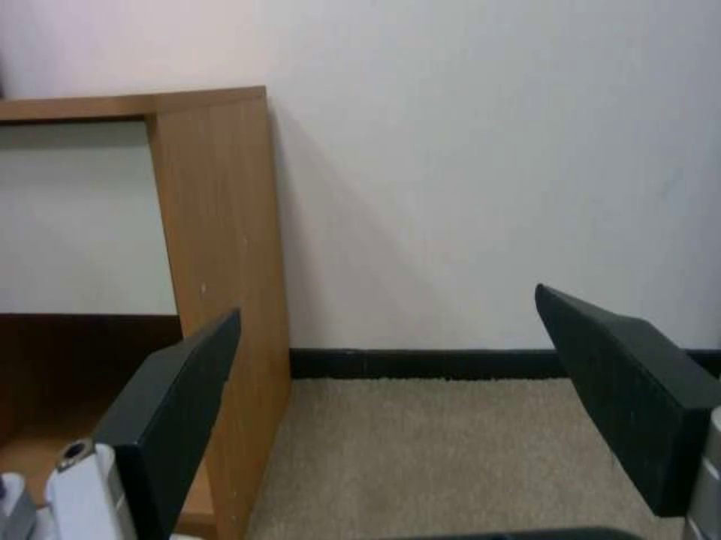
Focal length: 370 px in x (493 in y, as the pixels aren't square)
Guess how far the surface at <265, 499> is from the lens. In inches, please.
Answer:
~22.4 in
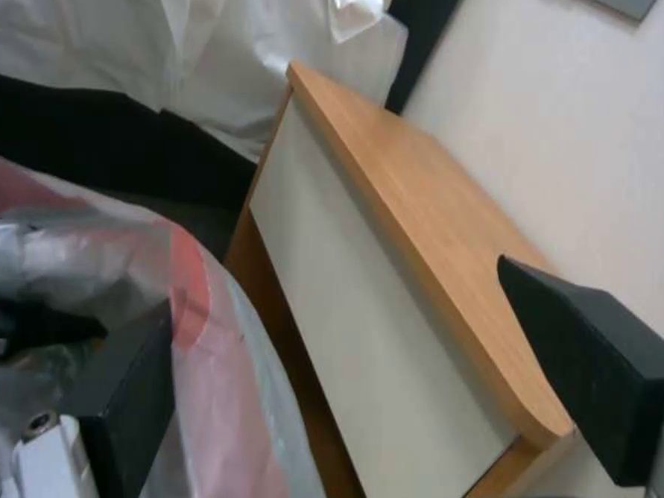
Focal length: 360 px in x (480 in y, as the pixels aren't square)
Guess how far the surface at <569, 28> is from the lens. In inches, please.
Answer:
~20.6 in
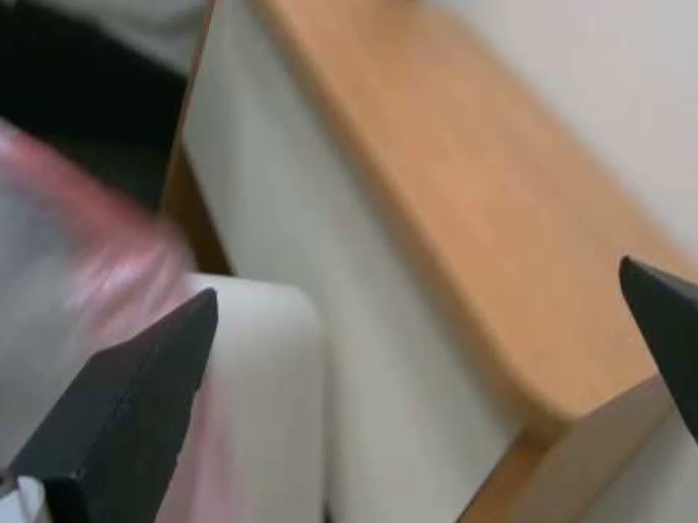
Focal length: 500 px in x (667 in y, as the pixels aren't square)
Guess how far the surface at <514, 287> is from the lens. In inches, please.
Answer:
~9.5 in
